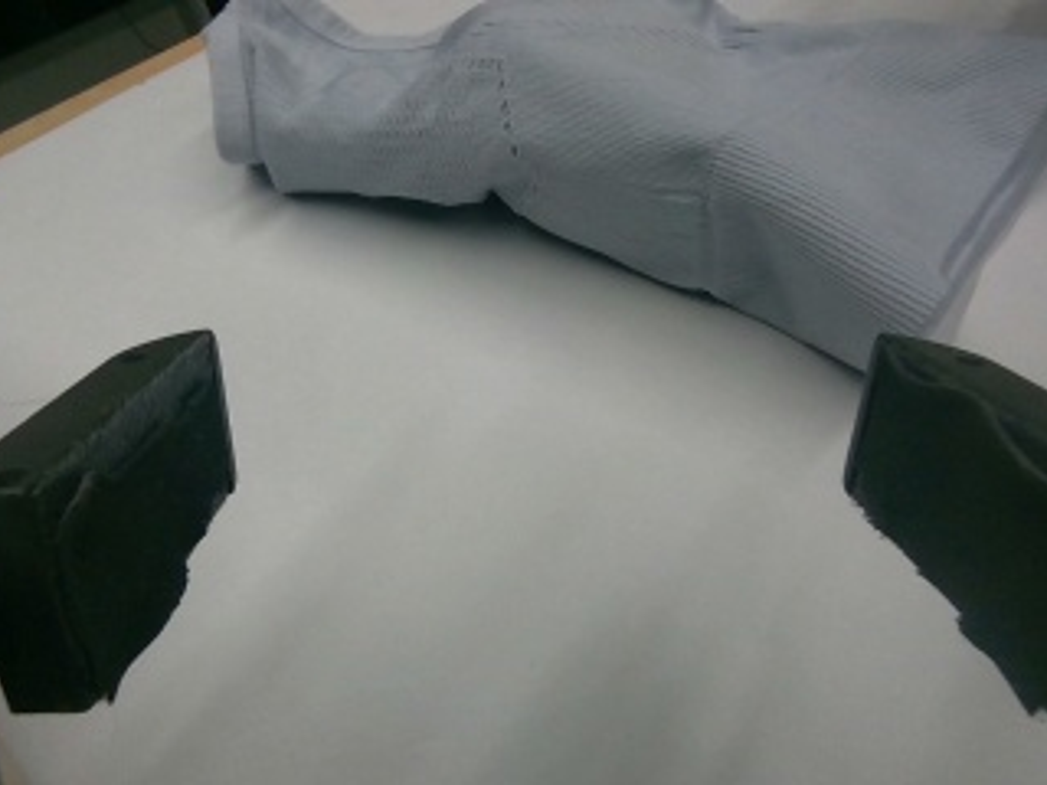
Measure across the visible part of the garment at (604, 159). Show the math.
Physical size ≈ 26.4 cm
Opposite edges: (217, 111), (1012, 210)
Apparent size = √((1012 − 217)² + (210 − 111)²) = 801 px
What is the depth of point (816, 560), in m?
0.145
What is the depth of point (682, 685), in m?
0.132
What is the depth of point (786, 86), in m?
0.234
